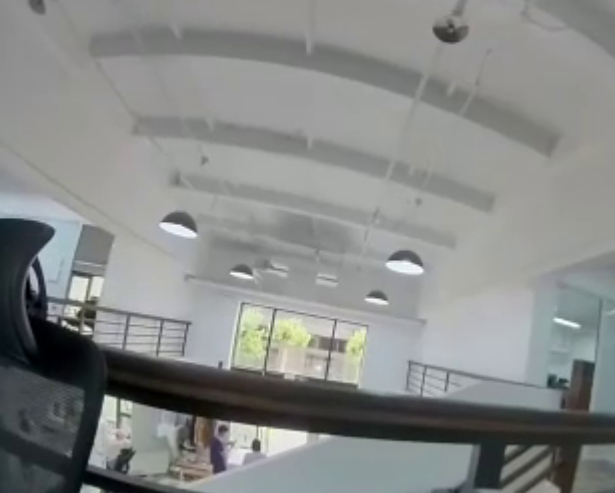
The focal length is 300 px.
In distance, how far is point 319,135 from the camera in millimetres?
4152

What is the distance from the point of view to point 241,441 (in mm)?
5840

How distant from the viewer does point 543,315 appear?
8.548 ft

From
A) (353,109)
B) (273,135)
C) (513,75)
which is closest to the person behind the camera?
(513,75)

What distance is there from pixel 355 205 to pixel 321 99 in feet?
7.069

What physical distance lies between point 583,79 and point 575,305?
9.442 ft

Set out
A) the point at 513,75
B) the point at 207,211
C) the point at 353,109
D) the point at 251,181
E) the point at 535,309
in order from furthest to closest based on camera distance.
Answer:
the point at 207,211, the point at 251,181, the point at 353,109, the point at 535,309, the point at 513,75

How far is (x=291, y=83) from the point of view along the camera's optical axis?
3.402 m

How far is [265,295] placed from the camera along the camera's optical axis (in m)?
6.308

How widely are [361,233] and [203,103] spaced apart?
3.326m

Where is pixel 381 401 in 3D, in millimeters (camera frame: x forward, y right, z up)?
(425, 102, -239)

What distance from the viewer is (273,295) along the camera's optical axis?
6303mm

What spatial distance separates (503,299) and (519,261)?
1.898 feet

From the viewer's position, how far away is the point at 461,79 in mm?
2599

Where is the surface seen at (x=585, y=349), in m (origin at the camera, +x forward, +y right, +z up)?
(2.858, 3.824, -1.273)

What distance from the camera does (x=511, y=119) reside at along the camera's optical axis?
2717mm

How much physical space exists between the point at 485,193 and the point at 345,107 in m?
2.229

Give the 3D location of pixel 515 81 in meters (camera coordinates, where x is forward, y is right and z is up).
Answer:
(2.295, 1.648, 1.637)

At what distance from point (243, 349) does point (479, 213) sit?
5.034 meters

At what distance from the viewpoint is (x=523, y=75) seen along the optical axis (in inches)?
86.62

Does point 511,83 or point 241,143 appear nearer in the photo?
point 511,83

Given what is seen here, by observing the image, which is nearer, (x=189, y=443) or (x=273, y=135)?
(x=273, y=135)
